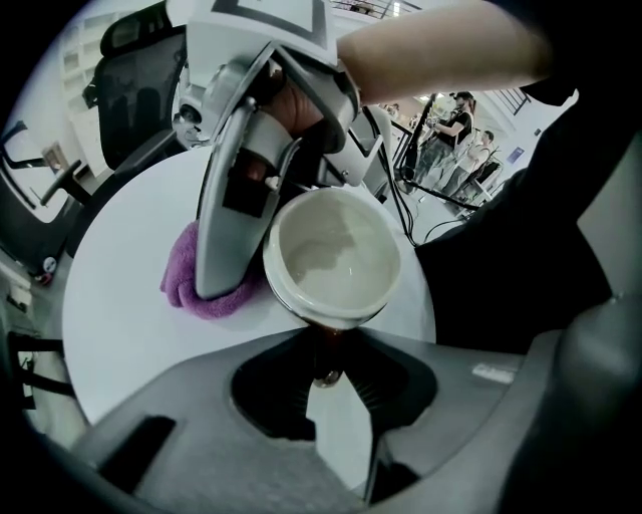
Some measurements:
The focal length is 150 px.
Determine whether the spot at pixel x=420, y=337 is positioned farther from the camera than the spot at pixel x=351, y=163. Yes or no? Yes
How far do you reckon the spot at pixel x=420, y=337 is from the spot at pixel x=268, y=307? Reply in plain English. Straight line: 0.203 m.
So how far away from us is the spot at pixel x=404, y=289 in this picture? Reply in plain English. 0.206 m or so.
The spot at pixel x=404, y=312 is how far from the camera? Reply in plain English. Around 0.187 m.
Can you measure the spot at pixel x=345, y=160 to the spot at pixel x=351, y=163? Reply in plain English. approx 0.008 m
Report the depth value at the spot at pixel x=342, y=163. Reply in plain English. Looks like 0.112 m.
Compute the depth of the spot at pixel x=345, y=160 in camera coordinates. Reply in plain English. Looks like 0.112 m.
